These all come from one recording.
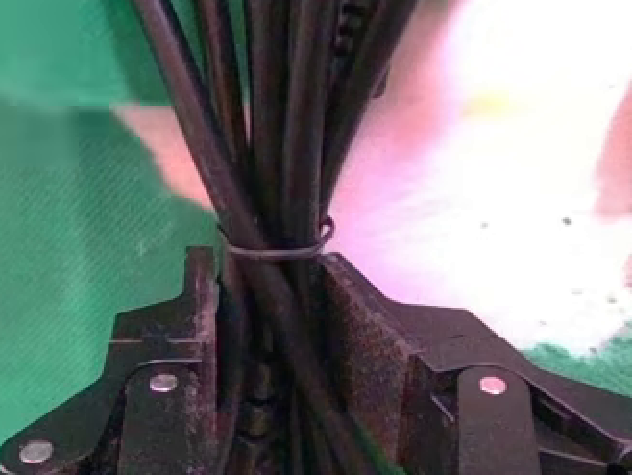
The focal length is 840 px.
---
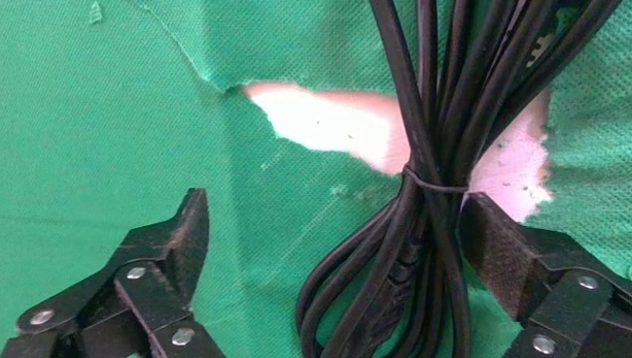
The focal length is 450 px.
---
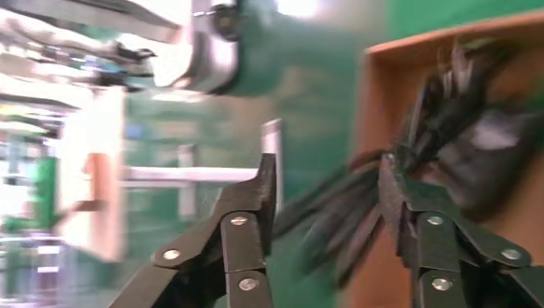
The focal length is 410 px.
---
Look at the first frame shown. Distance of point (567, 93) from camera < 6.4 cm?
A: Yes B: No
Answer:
B
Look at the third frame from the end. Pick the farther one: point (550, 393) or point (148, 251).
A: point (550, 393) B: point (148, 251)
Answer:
B
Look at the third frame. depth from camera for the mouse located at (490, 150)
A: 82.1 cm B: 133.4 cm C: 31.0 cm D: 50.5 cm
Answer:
C
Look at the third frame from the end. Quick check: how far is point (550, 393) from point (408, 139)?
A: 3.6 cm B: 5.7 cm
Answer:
B
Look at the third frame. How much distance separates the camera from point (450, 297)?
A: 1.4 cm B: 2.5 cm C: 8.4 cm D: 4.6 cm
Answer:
C
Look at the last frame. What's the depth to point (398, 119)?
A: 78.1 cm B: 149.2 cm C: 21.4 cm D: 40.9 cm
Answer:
D
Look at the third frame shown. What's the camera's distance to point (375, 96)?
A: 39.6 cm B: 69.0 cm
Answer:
A
